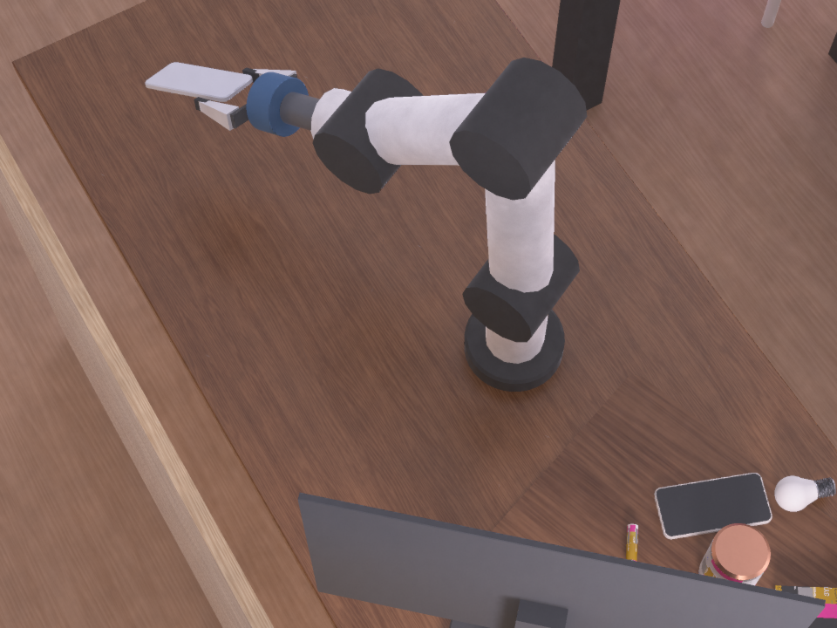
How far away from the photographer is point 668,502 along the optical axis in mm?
2083

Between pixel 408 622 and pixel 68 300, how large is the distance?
604mm

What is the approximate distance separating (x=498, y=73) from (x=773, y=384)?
64.4cm

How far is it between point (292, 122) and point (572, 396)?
545 mm

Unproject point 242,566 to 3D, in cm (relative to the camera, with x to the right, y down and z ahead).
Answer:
(-33.8, 48.6, 299.1)

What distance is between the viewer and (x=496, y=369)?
214.4 cm

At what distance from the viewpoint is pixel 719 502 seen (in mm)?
2083

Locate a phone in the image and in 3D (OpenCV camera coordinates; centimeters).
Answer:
(711,505), at (39.3, 25.7, 208.1)

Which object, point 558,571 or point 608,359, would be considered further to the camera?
point 608,359

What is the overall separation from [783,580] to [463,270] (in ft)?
2.040

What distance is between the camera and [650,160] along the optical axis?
3395 millimetres

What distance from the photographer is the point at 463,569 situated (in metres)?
1.700

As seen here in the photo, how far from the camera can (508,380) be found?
7.012ft

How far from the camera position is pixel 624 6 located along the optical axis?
3.580 m

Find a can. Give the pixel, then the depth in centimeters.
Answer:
(737, 555), 194.5 centimeters

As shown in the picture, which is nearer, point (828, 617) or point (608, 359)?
point (828, 617)

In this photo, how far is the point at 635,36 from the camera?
3.543 m

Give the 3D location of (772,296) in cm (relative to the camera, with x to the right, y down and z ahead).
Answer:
(73.9, -3.7, 324.6)

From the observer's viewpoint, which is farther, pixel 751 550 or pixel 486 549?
pixel 751 550
